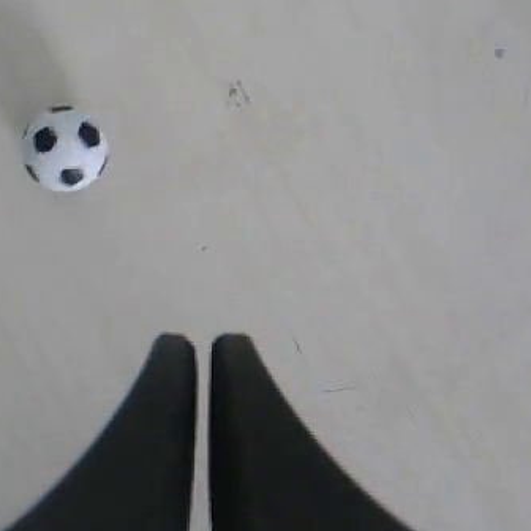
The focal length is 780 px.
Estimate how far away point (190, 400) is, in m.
0.10
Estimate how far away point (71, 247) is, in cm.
33.8
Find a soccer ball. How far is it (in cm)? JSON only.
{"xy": [64, 143], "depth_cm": 33.6}
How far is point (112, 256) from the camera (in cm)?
33.9
